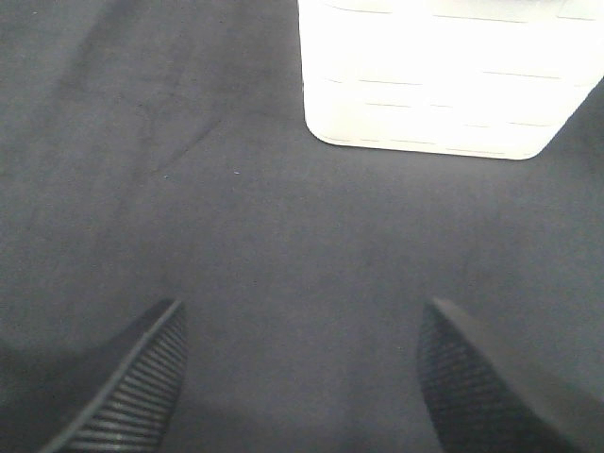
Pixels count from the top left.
[request] whats closer to the camera the surface at x=280, y=43 or the surface at x=454, y=218
[reply] surface at x=454, y=218
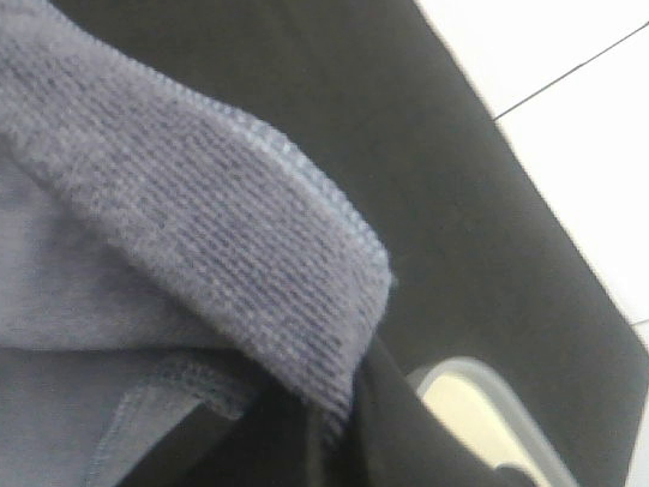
[request] whats closer to the camera the surface at x=443, y=330 or the surface at x=605, y=109
[reply] surface at x=443, y=330
